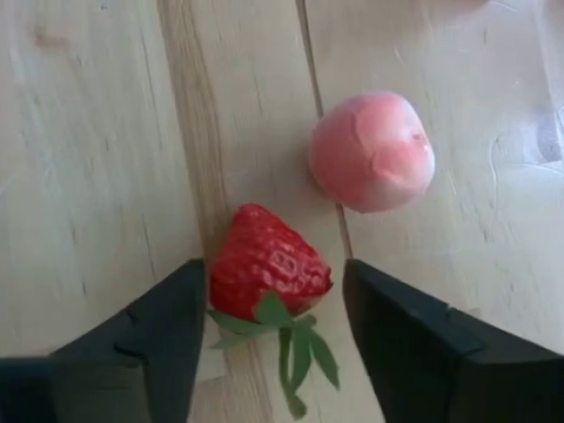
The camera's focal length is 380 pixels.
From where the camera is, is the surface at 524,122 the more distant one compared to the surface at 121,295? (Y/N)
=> Y
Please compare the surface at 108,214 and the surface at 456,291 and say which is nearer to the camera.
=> The surface at 108,214
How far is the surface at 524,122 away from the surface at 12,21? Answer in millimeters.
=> 168 millimetres
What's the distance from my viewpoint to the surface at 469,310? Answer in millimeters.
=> 135 millimetres
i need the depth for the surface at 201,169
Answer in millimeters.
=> 115 millimetres
